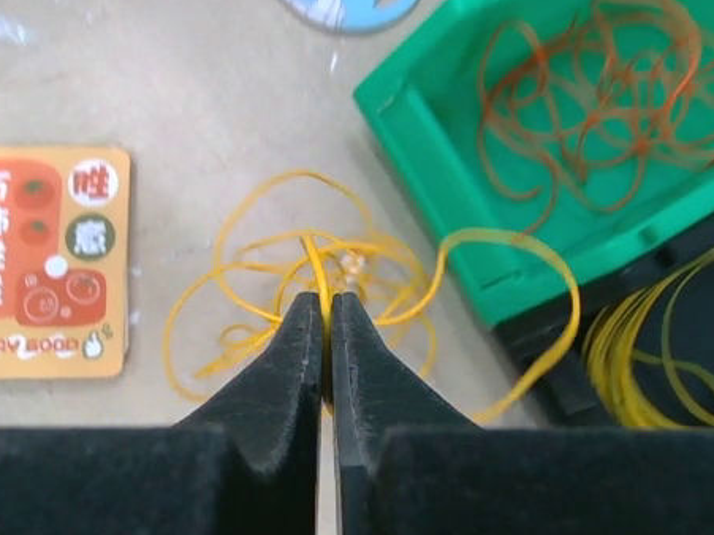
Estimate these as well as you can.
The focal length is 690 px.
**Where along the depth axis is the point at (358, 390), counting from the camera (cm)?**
9.2

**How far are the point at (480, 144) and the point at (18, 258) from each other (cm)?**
22.0

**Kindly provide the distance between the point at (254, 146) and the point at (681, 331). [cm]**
22.1

